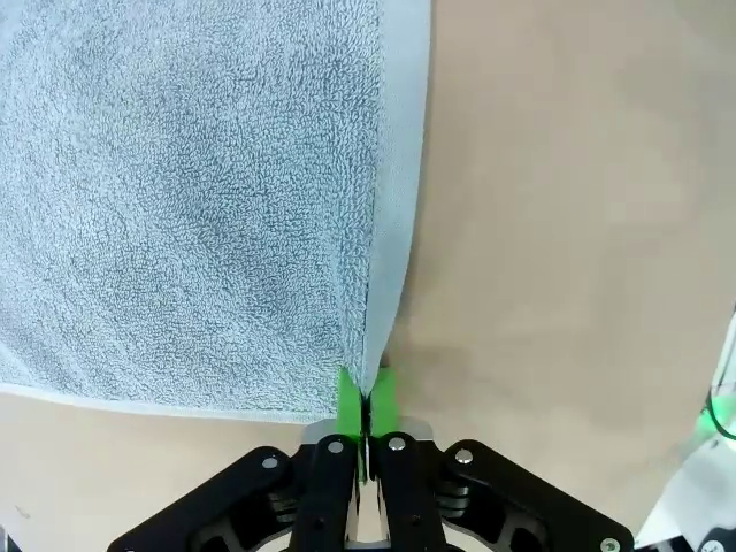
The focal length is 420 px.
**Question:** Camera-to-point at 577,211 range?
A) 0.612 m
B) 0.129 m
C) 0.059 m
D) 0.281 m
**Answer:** B

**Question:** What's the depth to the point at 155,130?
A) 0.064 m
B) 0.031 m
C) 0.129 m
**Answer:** C

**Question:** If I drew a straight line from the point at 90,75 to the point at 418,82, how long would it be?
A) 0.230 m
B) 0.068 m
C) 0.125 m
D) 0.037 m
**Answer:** C

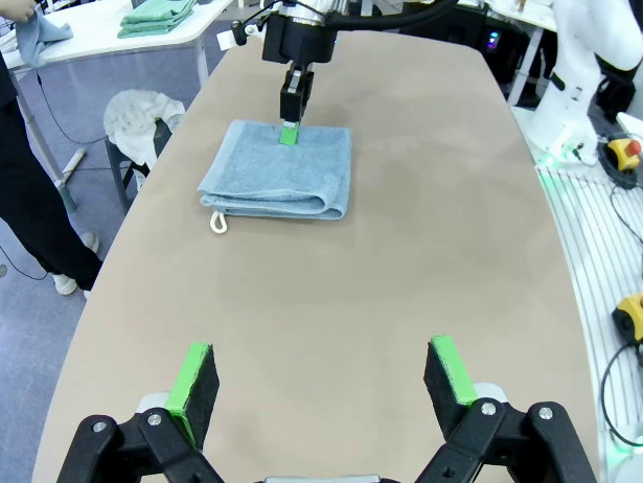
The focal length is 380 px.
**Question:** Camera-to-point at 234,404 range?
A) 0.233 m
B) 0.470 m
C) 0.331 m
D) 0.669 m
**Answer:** C

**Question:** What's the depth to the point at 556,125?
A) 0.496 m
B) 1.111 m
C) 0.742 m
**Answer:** C

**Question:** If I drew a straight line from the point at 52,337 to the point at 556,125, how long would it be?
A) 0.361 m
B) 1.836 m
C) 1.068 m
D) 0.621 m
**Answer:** B

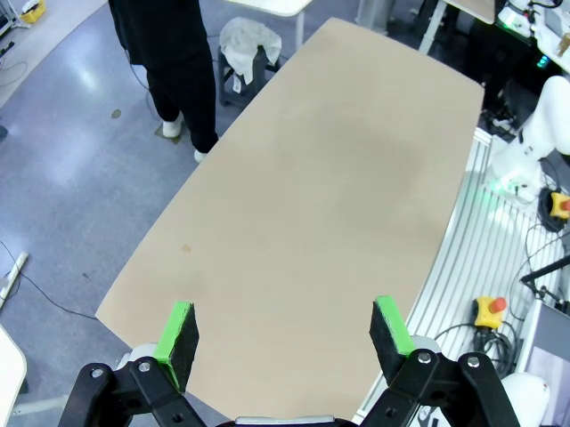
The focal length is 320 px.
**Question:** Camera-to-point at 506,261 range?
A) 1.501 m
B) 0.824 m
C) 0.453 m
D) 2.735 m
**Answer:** B

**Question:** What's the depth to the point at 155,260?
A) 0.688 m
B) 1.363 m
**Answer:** A

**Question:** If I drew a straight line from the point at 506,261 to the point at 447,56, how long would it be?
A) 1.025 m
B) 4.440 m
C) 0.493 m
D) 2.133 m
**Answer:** D

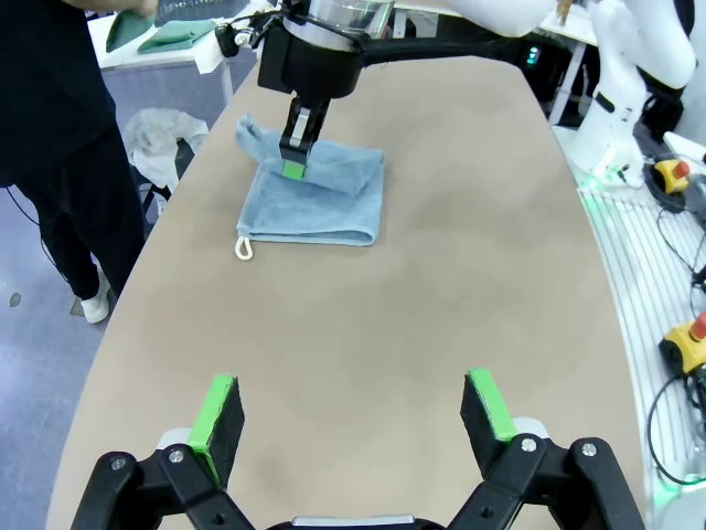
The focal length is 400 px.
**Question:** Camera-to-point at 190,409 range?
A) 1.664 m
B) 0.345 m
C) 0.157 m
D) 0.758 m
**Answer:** B

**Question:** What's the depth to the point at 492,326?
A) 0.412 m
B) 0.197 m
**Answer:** A

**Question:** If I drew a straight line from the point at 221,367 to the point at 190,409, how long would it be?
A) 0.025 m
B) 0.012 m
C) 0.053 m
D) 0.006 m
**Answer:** C

